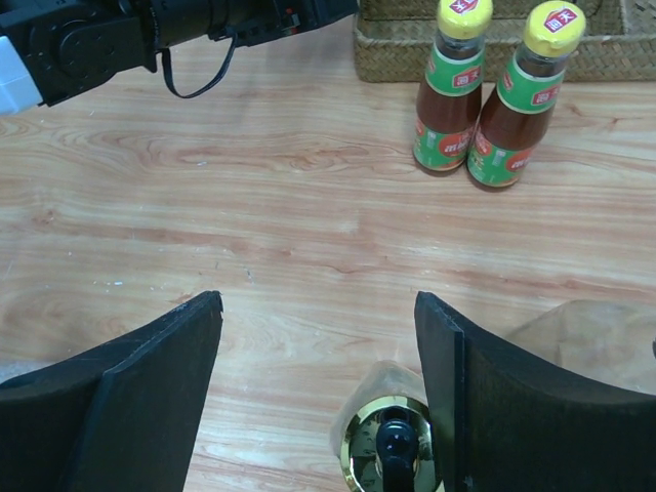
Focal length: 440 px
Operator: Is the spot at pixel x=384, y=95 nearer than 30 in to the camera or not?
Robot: Yes
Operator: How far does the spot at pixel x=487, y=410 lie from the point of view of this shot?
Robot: 7.8 cm, roughly.
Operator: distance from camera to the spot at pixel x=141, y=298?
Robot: Depth: 44.3 cm.
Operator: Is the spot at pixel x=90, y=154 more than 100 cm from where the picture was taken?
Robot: No
